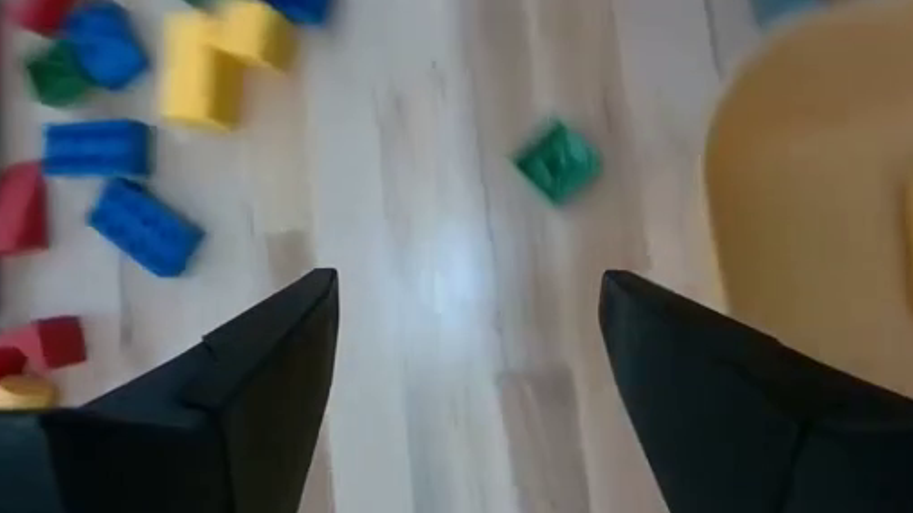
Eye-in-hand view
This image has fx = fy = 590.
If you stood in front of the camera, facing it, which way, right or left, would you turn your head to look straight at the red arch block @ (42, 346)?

Right.

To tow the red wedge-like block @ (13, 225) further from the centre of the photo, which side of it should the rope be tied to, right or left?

Left.

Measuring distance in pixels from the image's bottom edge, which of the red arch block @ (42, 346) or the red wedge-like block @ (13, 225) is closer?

The red arch block.

